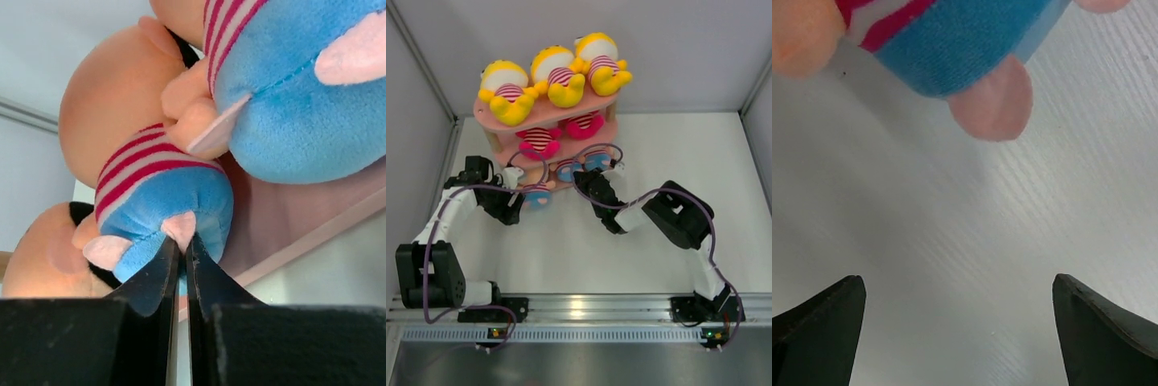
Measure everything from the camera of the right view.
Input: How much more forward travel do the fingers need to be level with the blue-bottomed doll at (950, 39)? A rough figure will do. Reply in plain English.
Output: The blue-bottomed doll at (950, 39) is 29 millimeters ahead.
